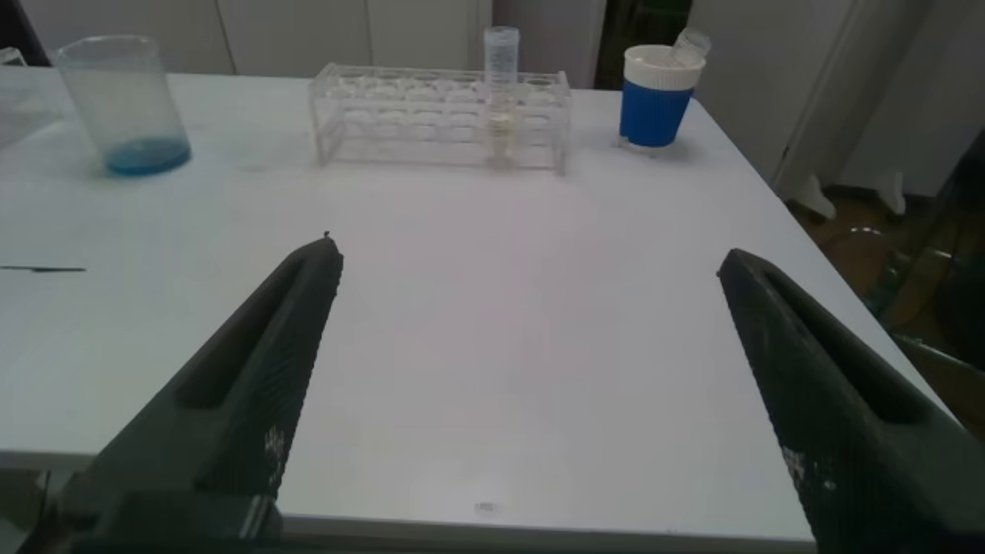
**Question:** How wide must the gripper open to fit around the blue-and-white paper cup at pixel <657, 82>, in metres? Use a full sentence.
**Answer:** A gripper closing on the blue-and-white paper cup at pixel <657, 82> needs an opening of about 0.065 m.

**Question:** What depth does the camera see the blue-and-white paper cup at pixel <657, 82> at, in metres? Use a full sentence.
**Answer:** Along the camera's viewing axis, the blue-and-white paper cup at pixel <657, 82> is 0.473 m out.

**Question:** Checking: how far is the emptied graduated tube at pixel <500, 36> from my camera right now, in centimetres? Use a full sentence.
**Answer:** From the viewpoint of this photo, the emptied graduated tube at pixel <500, 36> is 42.6 cm away.

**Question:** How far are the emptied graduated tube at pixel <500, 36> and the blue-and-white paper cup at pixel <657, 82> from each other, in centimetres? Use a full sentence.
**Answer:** The estimated distance from the blue-and-white paper cup at pixel <657, 82> to the emptied graduated tube at pixel <500, 36> is 15.9 cm.

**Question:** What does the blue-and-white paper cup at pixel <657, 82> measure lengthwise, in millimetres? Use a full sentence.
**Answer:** The longest measurement of the blue-and-white paper cup at pixel <657, 82> is around 102 mm.

